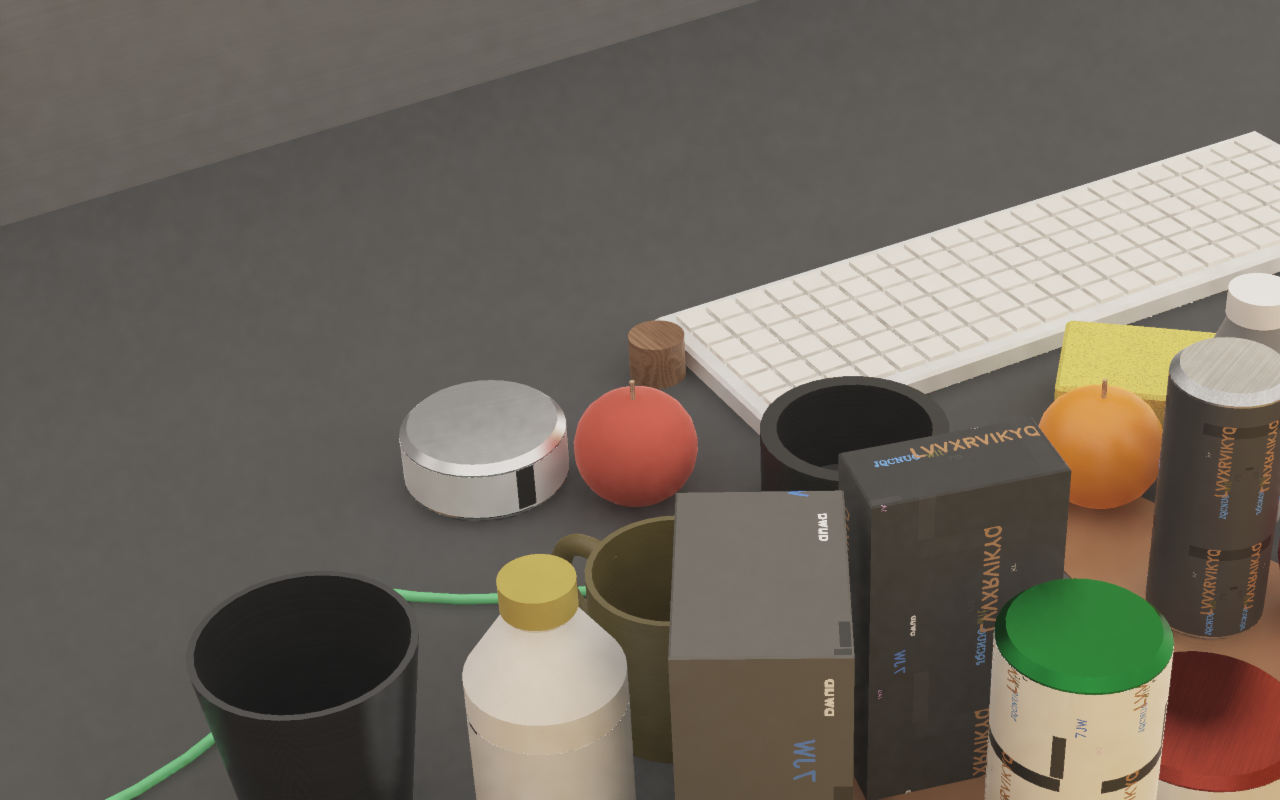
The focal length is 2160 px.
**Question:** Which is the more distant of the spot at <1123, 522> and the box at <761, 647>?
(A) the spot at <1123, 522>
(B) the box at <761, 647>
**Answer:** (A) the spot at <1123, 522>

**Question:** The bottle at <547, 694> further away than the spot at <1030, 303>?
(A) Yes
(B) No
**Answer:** (B) No

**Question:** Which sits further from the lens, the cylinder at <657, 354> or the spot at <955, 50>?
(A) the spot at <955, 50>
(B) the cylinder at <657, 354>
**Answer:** (A) the spot at <955, 50>

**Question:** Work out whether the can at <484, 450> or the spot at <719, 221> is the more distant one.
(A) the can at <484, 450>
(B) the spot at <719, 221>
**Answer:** (B) the spot at <719, 221>

